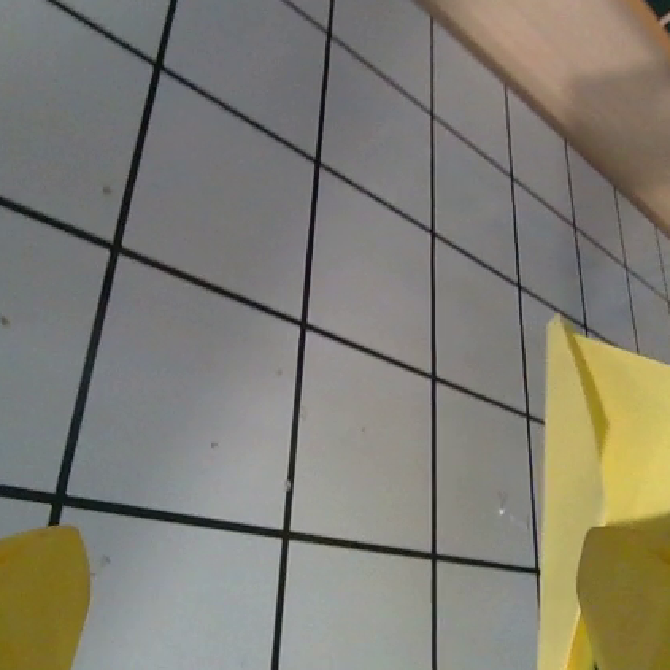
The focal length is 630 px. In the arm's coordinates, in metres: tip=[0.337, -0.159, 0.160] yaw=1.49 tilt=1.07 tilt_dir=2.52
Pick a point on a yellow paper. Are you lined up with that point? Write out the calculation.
Yellow paper: at (645, 427)
Spot straight below the gripper: (1, 569)
Offset right in the image ≈ 0.174 m
Offset up in the image ≈ 0.049 m
Image right, in the arm's axes = (cos(yaw), sin(yaw)) = (cos(1.49), sin(1.49)) = (0.081, 0.997)
Image up, in the arm's axes = (-sin(yaw), cos(yaw)) = (-0.997, 0.081)
Move = offset right × image right + offset up × image up = 0.174 × (0.081, 0.997) + 0.049 × (-0.997, 0.081) = (-0.035, 0.177) m
New position = tip + move = (0.337, -0.159) + (-0.035, 0.177) = (0.302, 0.018) m
Length of the move = √((-0.035)² + 0.177²) = 0.180 m
Lined up (within 0.02 m)? 0.180 ≥ 0.02, so no
